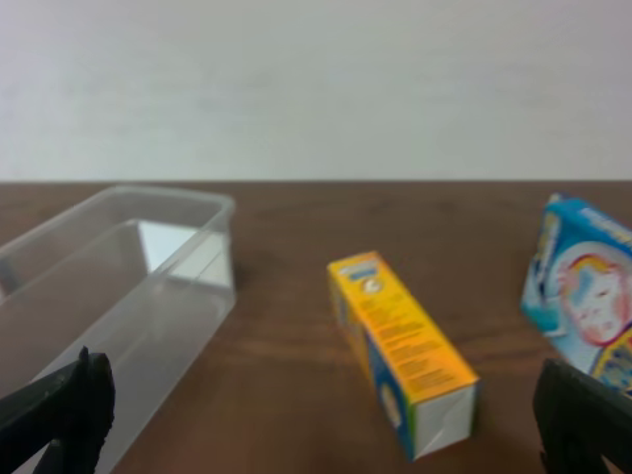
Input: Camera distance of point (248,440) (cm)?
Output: 27.3
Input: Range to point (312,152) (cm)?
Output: 59.5
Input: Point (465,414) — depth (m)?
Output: 0.247
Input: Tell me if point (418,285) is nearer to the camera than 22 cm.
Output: No
